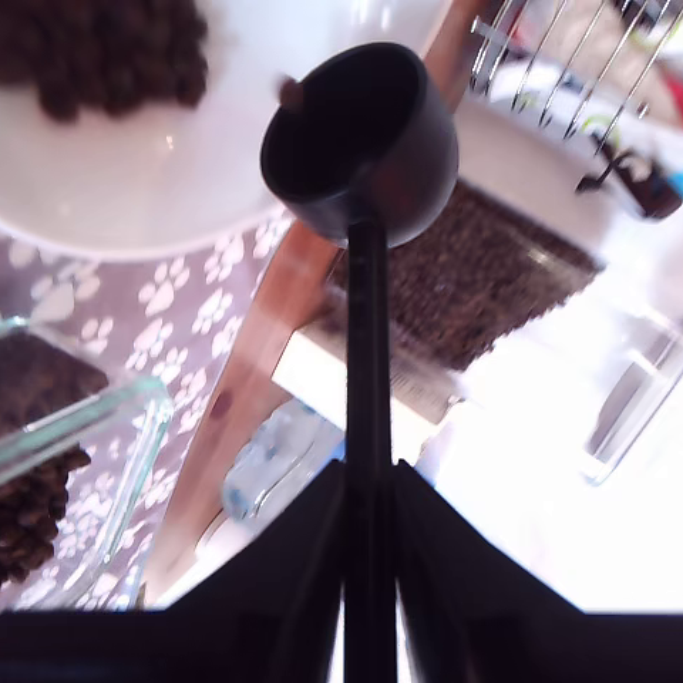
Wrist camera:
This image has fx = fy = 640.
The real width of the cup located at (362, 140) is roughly 4.2 cm.
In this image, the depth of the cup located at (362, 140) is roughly 17.1 cm.
